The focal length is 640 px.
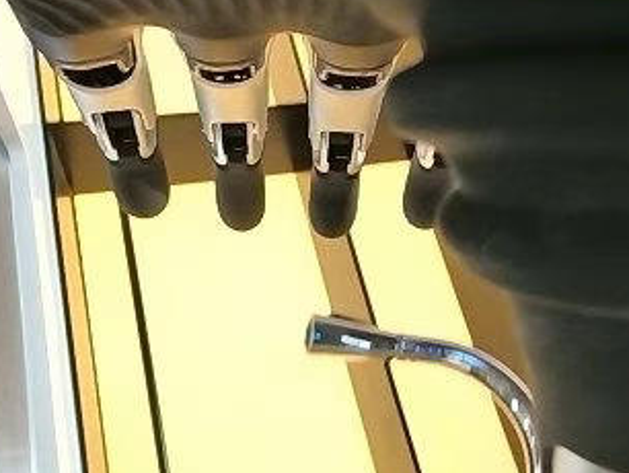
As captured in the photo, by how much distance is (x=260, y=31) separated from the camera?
3.99 inches

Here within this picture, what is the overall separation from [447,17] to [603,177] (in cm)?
2.0

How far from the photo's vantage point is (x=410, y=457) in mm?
683

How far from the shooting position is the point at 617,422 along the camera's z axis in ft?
0.21

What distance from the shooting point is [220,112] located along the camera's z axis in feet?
0.53

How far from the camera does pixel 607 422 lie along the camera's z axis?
0.209 feet

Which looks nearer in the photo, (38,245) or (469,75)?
(469,75)

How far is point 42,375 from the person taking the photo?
0.45m

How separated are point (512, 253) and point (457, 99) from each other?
1.6 centimetres

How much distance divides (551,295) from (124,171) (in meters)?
0.13

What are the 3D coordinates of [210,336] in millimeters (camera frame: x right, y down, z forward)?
(-124, 117, 743)

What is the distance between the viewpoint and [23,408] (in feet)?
1.41

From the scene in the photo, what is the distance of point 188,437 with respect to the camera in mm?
673

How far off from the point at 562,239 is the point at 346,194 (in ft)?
0.42

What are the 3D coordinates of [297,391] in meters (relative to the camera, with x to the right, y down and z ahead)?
(-0.021, 0.177, 0.717)

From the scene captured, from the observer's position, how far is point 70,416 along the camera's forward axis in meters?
0.47

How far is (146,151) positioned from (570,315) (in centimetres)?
12.3

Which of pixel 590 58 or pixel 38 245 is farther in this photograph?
pixel 38 245

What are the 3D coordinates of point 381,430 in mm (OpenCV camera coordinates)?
(75, 217, 697)

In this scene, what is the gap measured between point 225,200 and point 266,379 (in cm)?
56.2
